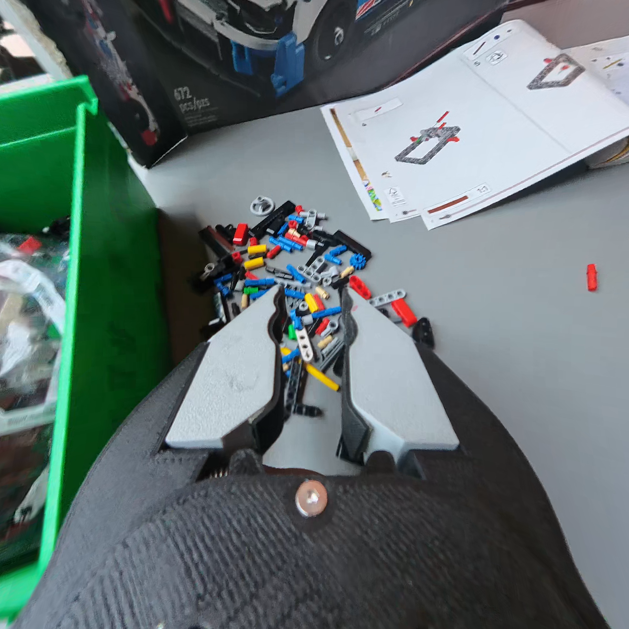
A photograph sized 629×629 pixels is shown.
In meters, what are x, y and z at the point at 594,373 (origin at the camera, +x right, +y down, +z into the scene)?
(0.194, 0.041, 0.183)

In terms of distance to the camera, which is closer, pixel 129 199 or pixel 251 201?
pixel 129 199

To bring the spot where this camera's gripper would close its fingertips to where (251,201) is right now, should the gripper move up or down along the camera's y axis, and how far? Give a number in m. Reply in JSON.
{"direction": "up", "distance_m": 0.100}

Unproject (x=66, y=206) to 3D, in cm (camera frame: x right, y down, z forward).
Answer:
(-23.1, -10.1, 24.7)

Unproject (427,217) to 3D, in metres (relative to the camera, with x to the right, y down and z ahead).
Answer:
(0.105, -0.090, 0.245)

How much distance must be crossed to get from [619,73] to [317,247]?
42.2 centimetres

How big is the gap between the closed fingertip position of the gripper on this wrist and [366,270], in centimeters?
9.2

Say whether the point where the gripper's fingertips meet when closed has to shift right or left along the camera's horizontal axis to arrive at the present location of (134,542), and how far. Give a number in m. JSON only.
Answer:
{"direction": "left", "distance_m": 0.030}

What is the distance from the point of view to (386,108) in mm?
310

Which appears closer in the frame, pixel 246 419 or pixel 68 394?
pixel 246 419

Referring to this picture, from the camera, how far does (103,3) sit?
0.211 metres

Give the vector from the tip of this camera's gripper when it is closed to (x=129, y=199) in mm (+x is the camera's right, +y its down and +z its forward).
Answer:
(-144, -75, 54)

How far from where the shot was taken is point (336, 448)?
0.175m

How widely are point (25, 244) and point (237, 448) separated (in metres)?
0.277

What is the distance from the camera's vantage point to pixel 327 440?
17.7 cm

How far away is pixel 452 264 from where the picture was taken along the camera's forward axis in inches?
8.86

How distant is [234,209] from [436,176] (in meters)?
0.204

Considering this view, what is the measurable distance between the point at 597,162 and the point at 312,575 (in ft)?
1.283

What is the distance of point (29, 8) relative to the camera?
0.607 ft

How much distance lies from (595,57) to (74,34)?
1.811ft

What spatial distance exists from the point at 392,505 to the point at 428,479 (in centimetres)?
1.2

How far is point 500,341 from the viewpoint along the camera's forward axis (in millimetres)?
196

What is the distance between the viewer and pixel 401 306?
0.206m

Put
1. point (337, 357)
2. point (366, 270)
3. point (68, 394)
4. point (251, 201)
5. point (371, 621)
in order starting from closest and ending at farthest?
point (371, 621)
point (68, 394)
point (337, 357)
point (366, 270)
point (251, 201)

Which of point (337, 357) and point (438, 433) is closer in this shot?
point (438, 433)

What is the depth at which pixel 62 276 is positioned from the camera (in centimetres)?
18.1

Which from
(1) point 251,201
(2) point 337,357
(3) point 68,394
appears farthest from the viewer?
(1) point 251,201
